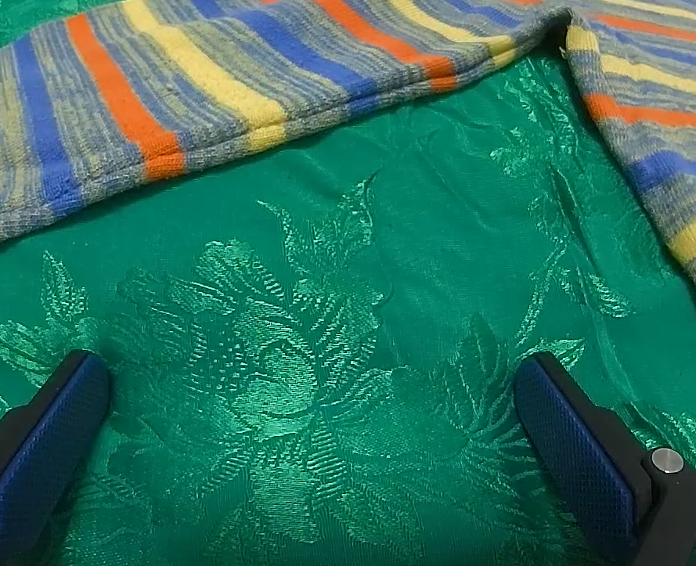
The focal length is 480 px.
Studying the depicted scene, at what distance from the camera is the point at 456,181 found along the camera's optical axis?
126mm

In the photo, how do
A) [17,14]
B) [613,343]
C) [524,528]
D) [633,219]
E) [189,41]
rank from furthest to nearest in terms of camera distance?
[17,14] > [189,41] > [633,219] > [613,343] > [524,528]

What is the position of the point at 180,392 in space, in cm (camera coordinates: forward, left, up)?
(9.2, 3.3, -2.3)

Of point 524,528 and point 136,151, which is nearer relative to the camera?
point 524,528

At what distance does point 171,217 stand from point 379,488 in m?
0.08

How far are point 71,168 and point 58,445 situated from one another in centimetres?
7.8

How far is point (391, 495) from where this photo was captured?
0.08m

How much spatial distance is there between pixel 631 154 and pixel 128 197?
0.15 metres

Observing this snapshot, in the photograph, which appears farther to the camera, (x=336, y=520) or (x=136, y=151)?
(x=136, y=151)

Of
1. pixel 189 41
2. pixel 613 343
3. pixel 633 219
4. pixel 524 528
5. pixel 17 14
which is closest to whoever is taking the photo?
pixel 524 528

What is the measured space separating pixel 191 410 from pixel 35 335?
0.04 meters

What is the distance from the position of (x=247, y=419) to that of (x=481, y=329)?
0.05 meters

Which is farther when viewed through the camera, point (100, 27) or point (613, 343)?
point (100, 27)

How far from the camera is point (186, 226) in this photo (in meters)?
0.11

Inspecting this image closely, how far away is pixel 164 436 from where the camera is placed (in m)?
0.09

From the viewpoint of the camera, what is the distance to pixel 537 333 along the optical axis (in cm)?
10.3

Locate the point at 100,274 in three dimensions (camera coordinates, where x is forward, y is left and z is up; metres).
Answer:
(0.104, 0.058, 0.001)

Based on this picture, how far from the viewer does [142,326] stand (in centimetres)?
9.8

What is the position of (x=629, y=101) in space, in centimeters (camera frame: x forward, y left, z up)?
(14.1, -10.1, 6.0)

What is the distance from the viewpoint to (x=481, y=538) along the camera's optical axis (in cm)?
8.0

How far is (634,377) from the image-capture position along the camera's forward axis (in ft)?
0.32

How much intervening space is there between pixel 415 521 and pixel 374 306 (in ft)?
0.15

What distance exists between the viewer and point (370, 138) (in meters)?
0.13
